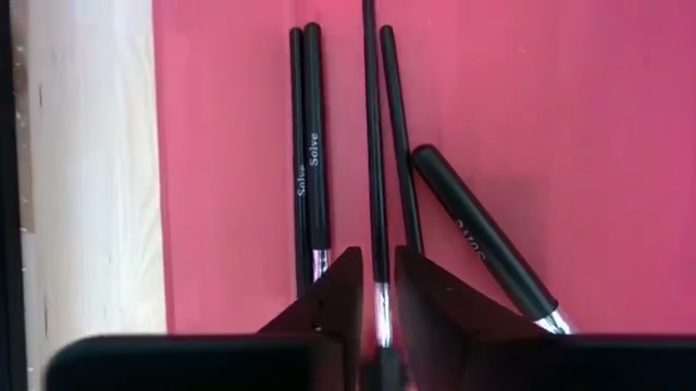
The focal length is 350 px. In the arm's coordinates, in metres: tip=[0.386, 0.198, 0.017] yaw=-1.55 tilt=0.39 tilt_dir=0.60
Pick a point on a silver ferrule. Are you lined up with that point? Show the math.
Silver ferrule: at (383, 314)
Going straight down, the gripper lands at: (390, 248)
Error right in the picture ~ -0.002 m
Error up in the picture ~ -0.023 m
Picture right, in the arm's axes = (cos(yaw), sin(yaw)) = (cos(-1.55), sin(-1.55)) = (0.021, -1.000)
Picture up, in the arm's axes = (-sin(yaw), cos(yaw)) = (1.000, 0.021)
Move = error right * picture right + error up * picture up = -0.002 * (0.021, -1.000) + (-0.023) * (1.000, 0.021) = (-0.023, 0.002) m
Goal = tip + move = (0.386, 0.198) + (-0.023, 0.002) = (0.363, 0.200) m
Distance to move = sqrt((-0.023)**2 + 0.002**2) = 0.023 m
Lined up (within 0.02 m)? 0.023 >= 0.02, so no
